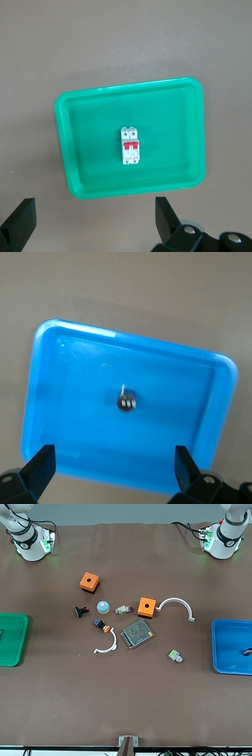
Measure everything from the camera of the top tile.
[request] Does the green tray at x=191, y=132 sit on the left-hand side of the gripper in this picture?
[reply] No.
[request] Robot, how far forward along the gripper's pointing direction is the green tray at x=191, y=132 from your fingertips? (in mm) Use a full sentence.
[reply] The gripper's remaining advance to be level with the green tray at x=191, y=132 is 321 mm.
